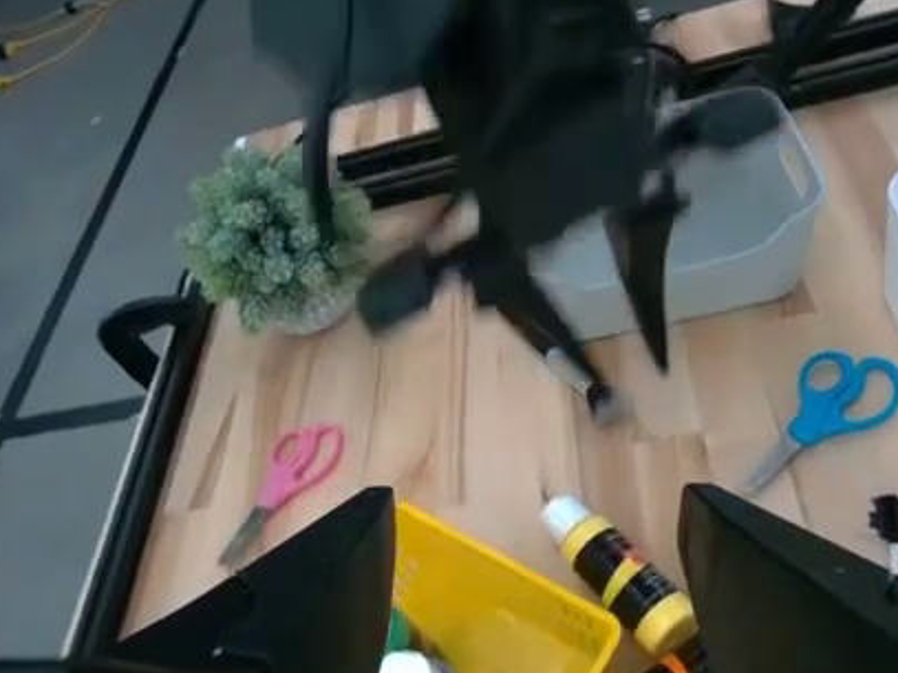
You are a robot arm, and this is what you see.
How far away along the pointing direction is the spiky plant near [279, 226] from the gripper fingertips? about 41.7 centimeters
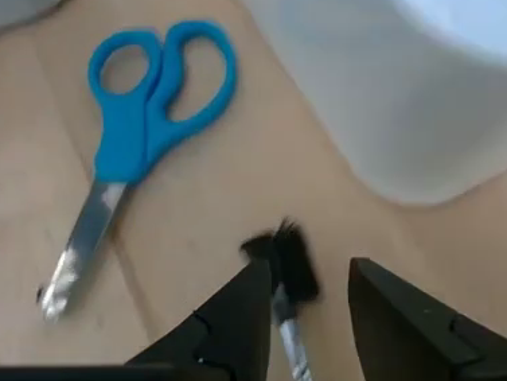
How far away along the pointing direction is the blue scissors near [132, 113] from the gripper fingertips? about 6.6 centimeters
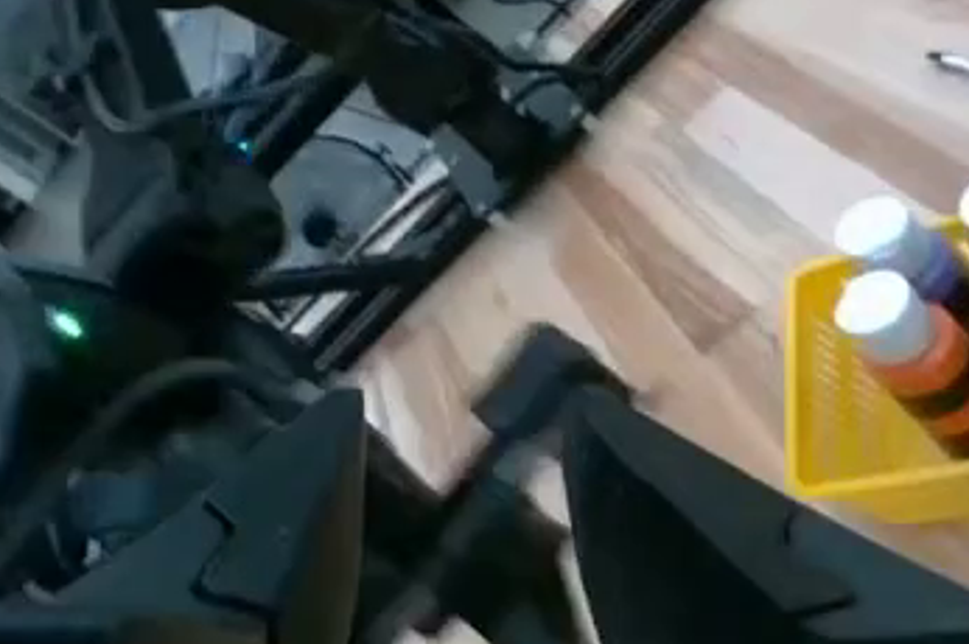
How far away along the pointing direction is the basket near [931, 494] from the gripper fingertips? about 18.3 centimeters
